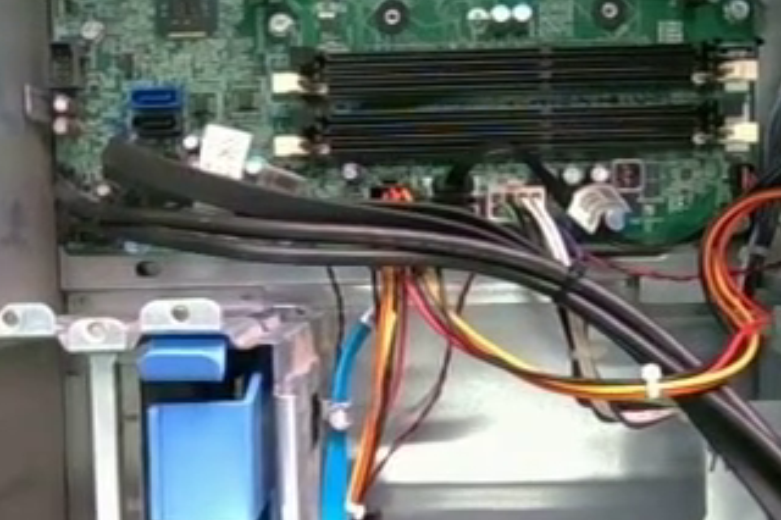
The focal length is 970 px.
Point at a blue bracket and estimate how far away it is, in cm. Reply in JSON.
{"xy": [206, 416], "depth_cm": 20.3}
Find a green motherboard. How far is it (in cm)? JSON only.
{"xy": [411, 20], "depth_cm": 33.7}
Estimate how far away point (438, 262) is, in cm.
28.0
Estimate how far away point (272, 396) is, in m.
0.218
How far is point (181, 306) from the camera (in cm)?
20.4
